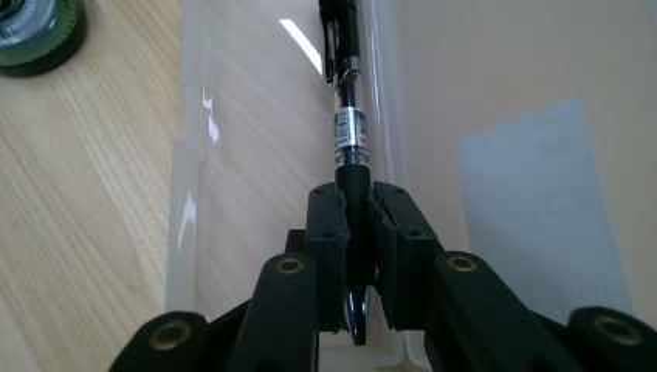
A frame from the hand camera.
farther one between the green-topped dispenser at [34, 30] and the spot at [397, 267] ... The green-topped dispenser at [34, 30].
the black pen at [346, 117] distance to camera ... 10.2 cm.
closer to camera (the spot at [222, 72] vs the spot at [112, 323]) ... The spot at [112, 323].
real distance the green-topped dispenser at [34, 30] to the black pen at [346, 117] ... 12.8 cm.
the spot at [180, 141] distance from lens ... 13.4 cm.
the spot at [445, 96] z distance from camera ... 14.5 cm.
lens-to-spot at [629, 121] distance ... 14.6 cm.
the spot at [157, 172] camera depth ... 13.1 cm.
